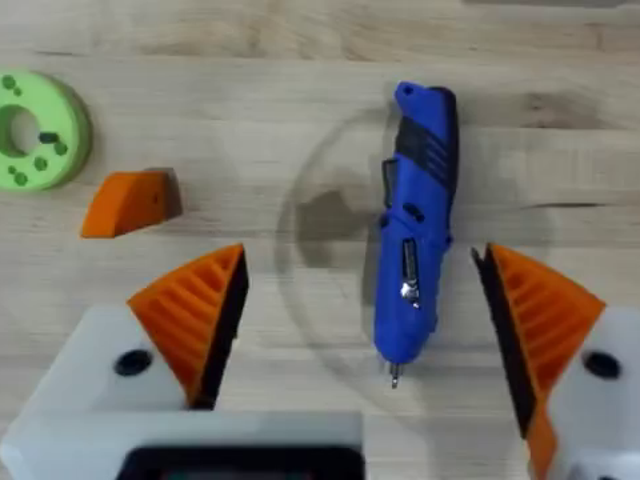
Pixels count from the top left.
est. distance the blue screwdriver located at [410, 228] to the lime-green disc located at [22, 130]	304 millimeters
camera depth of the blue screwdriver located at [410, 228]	339 millimeters
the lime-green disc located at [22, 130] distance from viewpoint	388 millimeters
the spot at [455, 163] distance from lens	340 millimeters
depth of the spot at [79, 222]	398 millimeters
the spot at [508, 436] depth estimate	399 millimeters
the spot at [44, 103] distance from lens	365 millimeters
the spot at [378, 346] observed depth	359 millimeters
